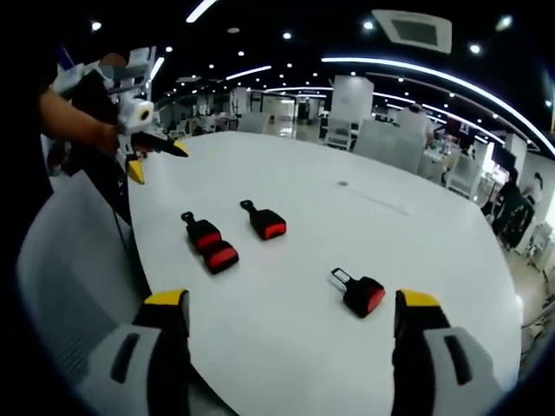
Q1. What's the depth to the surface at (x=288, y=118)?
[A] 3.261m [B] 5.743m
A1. B

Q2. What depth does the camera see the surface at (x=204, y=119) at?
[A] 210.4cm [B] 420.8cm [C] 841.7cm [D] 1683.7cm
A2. B

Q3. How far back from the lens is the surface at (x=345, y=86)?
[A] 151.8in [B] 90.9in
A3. A

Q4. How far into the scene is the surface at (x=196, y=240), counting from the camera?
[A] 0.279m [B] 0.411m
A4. A

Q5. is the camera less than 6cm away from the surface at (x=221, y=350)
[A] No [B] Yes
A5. A

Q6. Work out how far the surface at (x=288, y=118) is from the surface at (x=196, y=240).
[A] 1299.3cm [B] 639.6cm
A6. B

